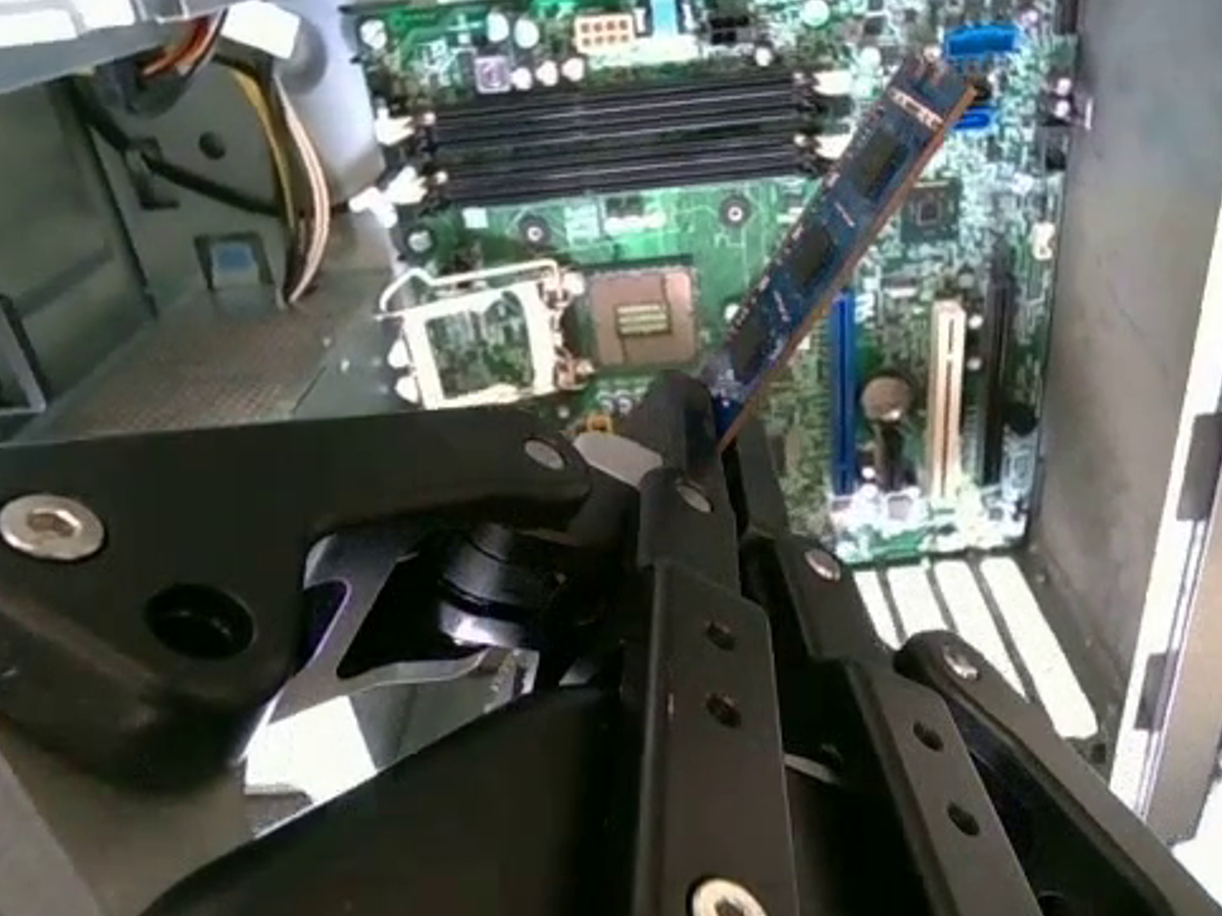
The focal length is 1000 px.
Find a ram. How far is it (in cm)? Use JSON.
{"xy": [836, 241], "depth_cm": 14.1}
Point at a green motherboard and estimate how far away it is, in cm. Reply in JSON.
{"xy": [965, 446], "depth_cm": 41.9}
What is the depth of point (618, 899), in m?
0.064
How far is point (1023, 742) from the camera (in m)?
0.105
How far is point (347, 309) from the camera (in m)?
0.355
